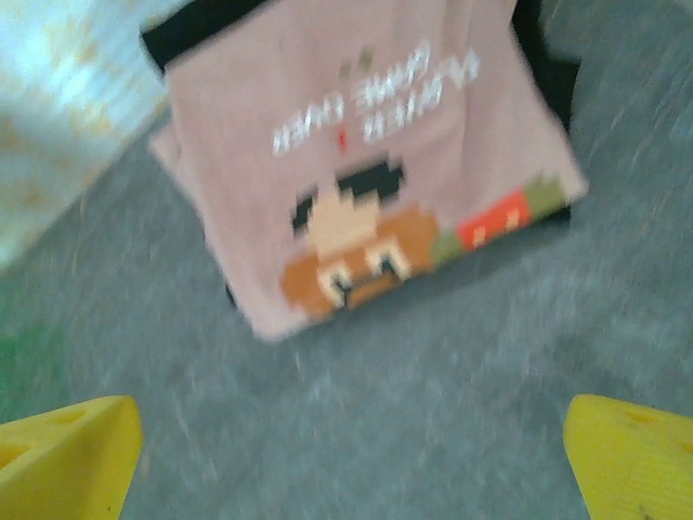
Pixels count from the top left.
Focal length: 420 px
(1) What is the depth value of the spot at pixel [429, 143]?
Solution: roughly 23.7 cm
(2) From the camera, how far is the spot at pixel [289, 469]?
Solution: roughly 32.7 cm
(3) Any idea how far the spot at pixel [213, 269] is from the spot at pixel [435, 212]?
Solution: roughly 24.8 cm
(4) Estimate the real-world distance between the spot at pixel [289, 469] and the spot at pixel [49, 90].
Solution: roughly 45.3 cm
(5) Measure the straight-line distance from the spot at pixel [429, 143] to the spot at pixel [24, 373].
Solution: roughly 55.8 cm
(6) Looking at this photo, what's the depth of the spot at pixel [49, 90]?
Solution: roughly 44.5 cm
